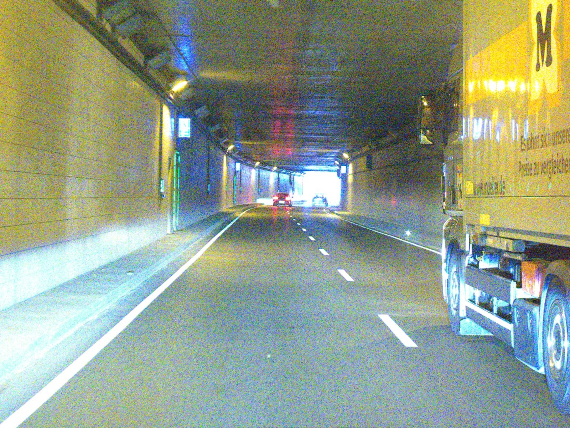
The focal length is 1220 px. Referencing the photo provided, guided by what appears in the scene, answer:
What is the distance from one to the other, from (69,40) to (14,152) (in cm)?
346

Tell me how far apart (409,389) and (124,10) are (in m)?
12.5

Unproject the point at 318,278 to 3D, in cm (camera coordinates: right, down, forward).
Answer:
(60, 114, 2174)

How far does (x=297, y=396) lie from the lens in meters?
9.38

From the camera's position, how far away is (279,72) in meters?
32.2

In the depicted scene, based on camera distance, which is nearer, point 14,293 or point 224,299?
point 14,293

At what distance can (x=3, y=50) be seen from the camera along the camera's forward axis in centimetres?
1240

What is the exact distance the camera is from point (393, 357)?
38.3 feet

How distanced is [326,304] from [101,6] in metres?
5.98

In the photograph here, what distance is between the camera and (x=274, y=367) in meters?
11.0

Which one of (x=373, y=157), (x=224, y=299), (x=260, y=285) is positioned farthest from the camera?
(x=373, y=157)

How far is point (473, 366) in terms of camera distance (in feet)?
36.6

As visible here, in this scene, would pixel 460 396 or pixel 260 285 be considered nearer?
pixel 460 396

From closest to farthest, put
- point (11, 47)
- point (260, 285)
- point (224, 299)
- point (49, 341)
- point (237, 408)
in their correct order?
1. point (237, 408)
2. point (49, 341)
3. point (11, 47)
4. point (224, 299)
5. point (260, 285)

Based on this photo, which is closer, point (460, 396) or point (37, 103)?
point (460, 396)

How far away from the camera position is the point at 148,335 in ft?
42.9

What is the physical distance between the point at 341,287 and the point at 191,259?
7560mm

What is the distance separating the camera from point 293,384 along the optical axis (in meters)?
9.95

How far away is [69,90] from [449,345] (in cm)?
663

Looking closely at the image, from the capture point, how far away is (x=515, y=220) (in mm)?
10254

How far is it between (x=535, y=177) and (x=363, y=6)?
37.2 feet

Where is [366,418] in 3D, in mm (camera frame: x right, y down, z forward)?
(559, 1392, 8371)

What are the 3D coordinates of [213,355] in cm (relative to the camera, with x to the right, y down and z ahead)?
(-68, 134, 1166)
